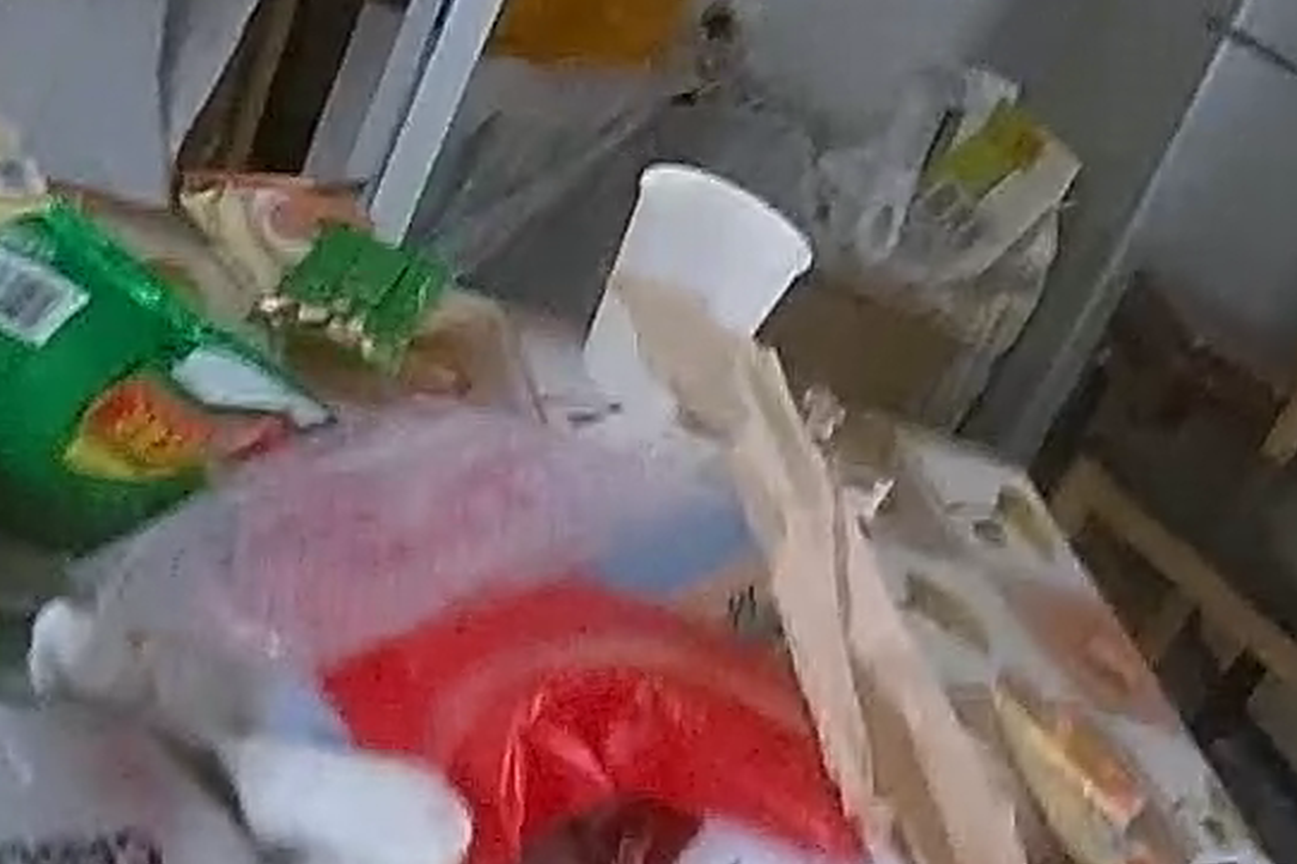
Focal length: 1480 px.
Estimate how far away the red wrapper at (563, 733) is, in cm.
28.3
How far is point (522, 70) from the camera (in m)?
1.696
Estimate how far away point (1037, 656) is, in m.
0.545
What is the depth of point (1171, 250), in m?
1.775
